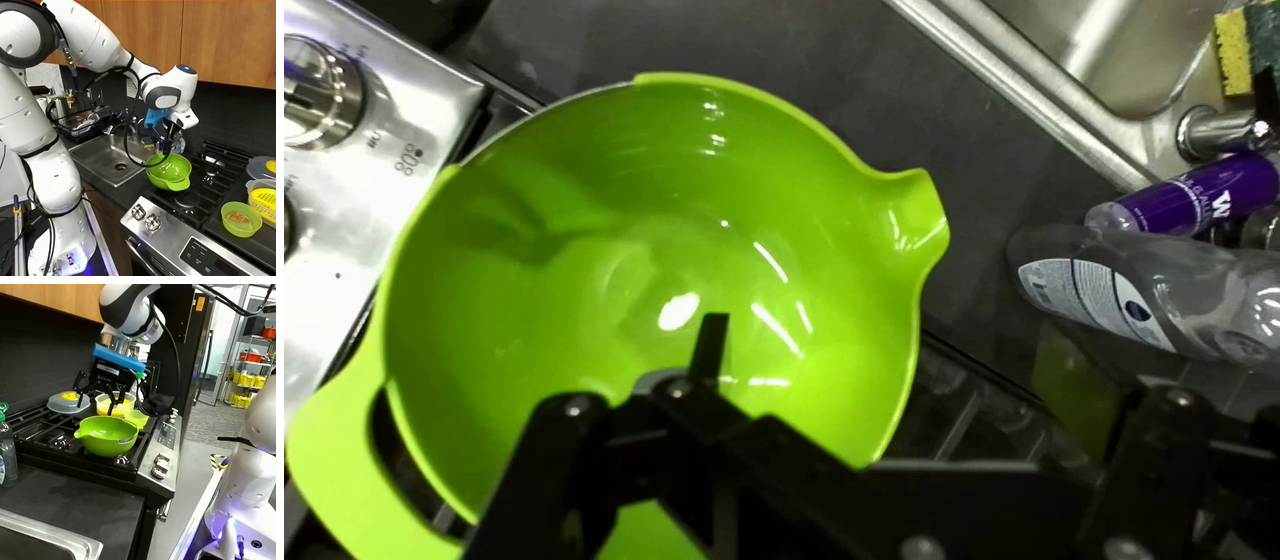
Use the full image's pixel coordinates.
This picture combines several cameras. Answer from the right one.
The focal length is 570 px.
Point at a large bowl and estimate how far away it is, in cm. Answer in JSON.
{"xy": [638, 249], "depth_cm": 26.8}
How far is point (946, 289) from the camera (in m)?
0.446
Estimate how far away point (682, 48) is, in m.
0.370
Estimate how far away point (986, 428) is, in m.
0.373
